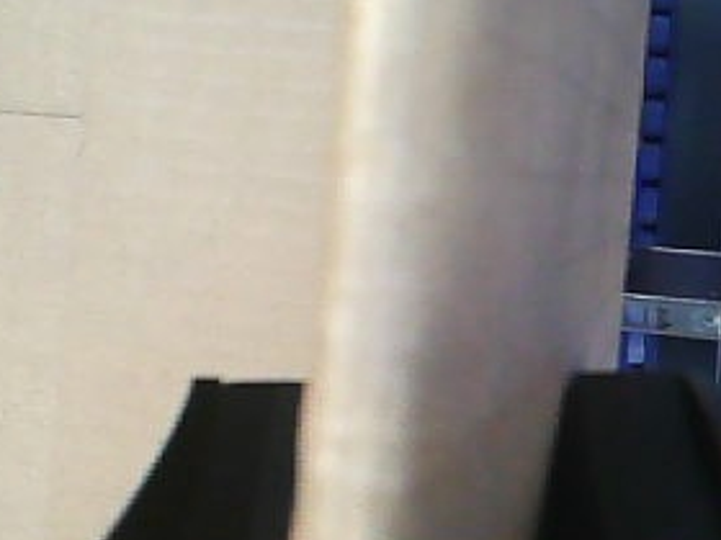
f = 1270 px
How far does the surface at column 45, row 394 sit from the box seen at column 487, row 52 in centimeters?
It's about 28.1 cm.

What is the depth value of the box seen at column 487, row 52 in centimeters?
I'd say 7.6 cm.

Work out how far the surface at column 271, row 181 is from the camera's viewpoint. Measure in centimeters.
Somewhere near 31.3 cm.

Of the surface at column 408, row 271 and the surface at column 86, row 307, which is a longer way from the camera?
That would be the surface at column 86, row 307.

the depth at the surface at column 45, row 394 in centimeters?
It's about 33.9 cm away.

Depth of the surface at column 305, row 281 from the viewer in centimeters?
31.4 cm, roughly.

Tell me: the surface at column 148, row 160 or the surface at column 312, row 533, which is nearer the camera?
The surface at column 312, row 533 is the nearer one.

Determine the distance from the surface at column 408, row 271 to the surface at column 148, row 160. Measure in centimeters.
I get 26.0 cm.

